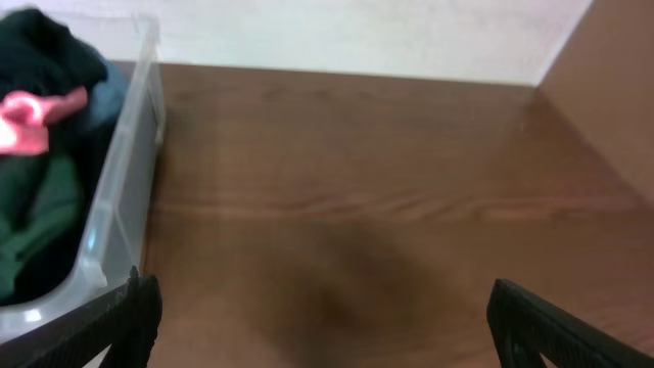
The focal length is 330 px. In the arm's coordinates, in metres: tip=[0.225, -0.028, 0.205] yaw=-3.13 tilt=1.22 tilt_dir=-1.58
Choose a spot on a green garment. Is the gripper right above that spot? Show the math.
Green garment: pixel (37, 218)
Spot straight below the gripper: below the picture
Offset right in the picture ≈ -0.200 m
Offset up in the picture ≈ 0.104 m
Picture right, in the arm's axes = (cos(yaw), sin(yaw)) = (cos(-3.13), sin(-3.13)) = (-1.000, -0.012)
Picture up, in the arm's axes = (-sin(yaw), cos(yaw)) = (0.012, -1.000)
Move = offset right × picture right + offset up × picture up = -0.200 × (-1.000, -0.012) + 0.104 × (0.012, -1.000) = (0.201, -0.102) m
New position = tip + move = (0.225, -0.028) + (0.201, -0.102) = (0.426, -0.130) m
Length of the move = √(0.201² + (-0.102)²) = 0.225 m
Lined up (within 0.02 m)? 0.225 ≥ 0.02, so no
